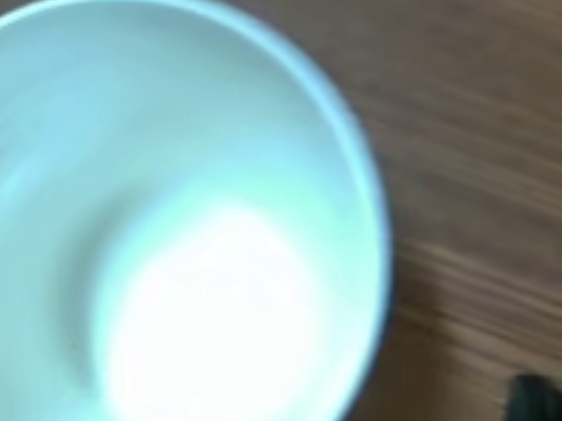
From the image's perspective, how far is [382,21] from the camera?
225mm

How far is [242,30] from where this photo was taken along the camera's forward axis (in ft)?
0.45

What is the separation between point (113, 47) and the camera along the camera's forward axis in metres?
0.15

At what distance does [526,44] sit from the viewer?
0.22 meters

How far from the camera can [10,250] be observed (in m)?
0.17

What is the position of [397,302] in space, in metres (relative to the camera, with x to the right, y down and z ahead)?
(0.026, 0.020, 0.212)

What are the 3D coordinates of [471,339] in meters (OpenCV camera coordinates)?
(0.042, 0.028, 0.211)

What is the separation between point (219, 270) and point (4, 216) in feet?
0.16

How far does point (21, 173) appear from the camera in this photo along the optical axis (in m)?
0.16

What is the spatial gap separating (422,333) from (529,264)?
0.03m

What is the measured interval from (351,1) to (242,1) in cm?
2.7

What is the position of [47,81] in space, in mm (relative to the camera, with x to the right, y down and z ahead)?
(-39, -22, 154)

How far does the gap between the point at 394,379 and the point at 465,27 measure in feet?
0.28

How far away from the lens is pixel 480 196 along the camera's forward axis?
0.22 m

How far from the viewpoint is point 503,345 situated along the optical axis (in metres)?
0.21

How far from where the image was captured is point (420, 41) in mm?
224
